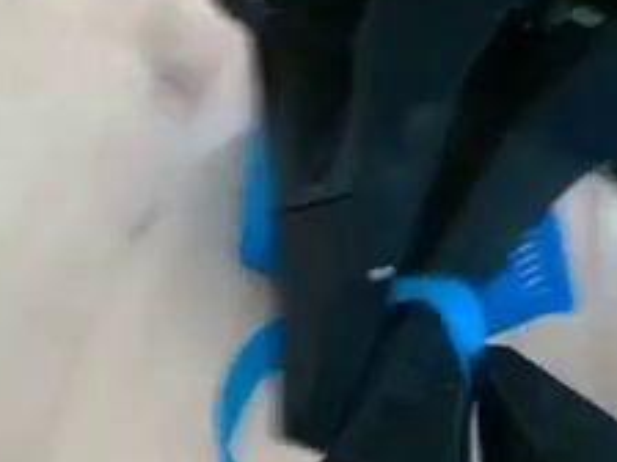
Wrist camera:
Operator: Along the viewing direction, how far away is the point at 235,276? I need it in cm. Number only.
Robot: 37.9
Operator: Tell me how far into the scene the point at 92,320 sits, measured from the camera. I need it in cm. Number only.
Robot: 33.4
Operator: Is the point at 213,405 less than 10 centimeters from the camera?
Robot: No
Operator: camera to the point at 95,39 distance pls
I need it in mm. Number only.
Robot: 419
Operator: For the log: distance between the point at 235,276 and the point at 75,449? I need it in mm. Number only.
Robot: 104
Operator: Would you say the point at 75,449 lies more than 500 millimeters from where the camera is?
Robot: No
